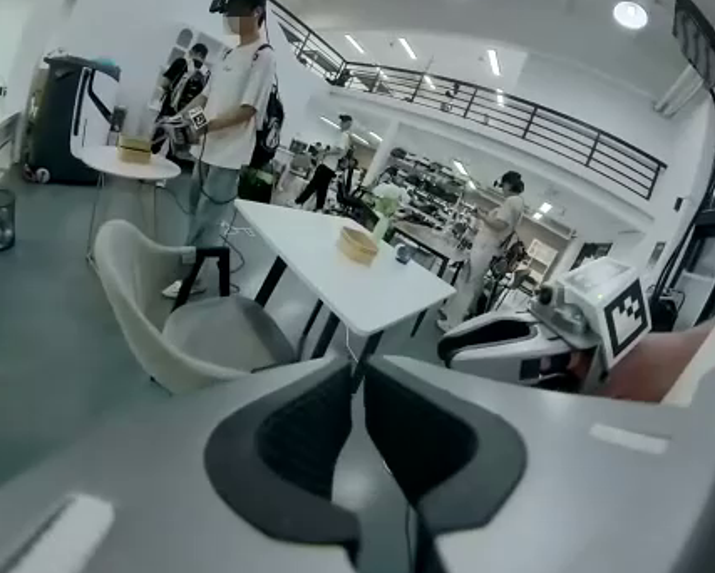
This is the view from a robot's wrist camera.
The vector from the surface at 474,71 to the surface at 545,64 has a length of 154 centimeters.
The vector from the surface at 449,312 to the surface at 444,190 has a length of 319 centimeters.
The vector from the surface at 553,139 to the surface at 426,84 has a length of 303 centimeters.
Relative to the camera, the surface at 545,64 sits at a depth of 310 centimeters.
